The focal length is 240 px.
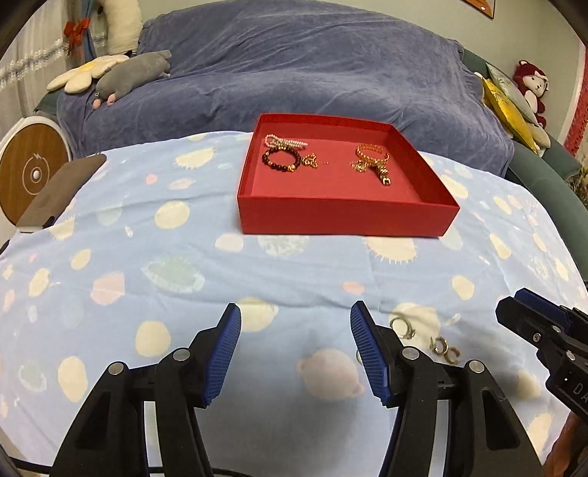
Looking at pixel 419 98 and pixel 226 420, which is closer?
pixel 226 420

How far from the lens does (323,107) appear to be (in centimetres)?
73.8

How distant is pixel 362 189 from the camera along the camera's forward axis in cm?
31.0

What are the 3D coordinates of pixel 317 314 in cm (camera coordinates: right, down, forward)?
(1.9, 6.3, 18.8)

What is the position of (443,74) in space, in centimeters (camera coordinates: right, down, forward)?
(85.2, -96.5, 91.7)

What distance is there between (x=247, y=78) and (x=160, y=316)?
3.061 ft

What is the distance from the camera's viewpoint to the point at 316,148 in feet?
1.243

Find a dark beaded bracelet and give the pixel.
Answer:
(280, 160)

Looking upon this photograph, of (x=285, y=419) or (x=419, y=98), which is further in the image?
(x=419, y=98)

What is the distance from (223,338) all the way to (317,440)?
0.113m

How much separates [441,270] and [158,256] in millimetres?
303

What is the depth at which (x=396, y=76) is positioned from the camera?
3.010 feet

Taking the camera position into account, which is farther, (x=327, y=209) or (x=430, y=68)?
(x=430, y=68)

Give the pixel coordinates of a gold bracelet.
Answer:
(372,155)

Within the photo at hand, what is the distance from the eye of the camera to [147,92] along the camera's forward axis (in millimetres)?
717

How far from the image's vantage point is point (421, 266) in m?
0.229

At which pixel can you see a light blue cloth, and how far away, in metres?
[180,268], 0.206 metres

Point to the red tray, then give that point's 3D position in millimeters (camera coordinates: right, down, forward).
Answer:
(344, 218), at (50, -20, 230)

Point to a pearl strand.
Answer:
[285, 141]

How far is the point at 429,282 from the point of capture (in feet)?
0.706

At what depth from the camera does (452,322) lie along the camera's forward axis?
0.601 ft
